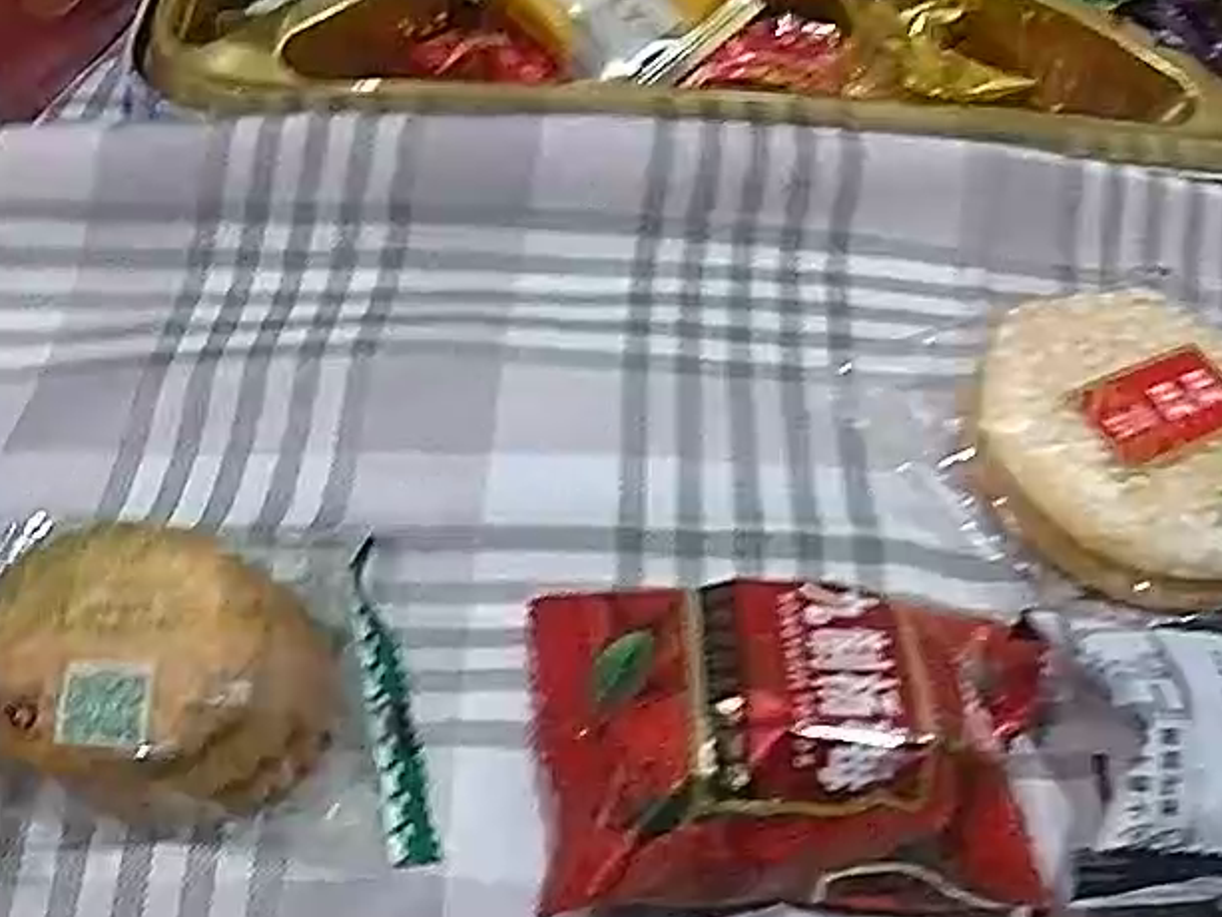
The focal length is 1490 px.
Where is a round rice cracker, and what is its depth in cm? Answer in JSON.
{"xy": [1135, 449], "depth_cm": 27.0}
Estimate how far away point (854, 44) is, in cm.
34.5
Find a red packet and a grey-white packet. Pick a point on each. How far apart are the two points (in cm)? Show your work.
Red packet: pixel (786, 758), depth ≈ 21.0 cm
Grey-white packet: pixel (1215, 778), depth ≈ 21.9 cm
Gap across the image ≈ 6.8 cm
Depth gap = 21.9 - 21.0 = 0.9 cm
Distance = √(gap across the image² + depth gap²) = √(6.8² + 0.9²) = 6.9 cm
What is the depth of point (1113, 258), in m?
0.337
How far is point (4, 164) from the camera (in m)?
0.297
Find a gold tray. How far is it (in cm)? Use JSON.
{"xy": [706, 90], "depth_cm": 33.0}
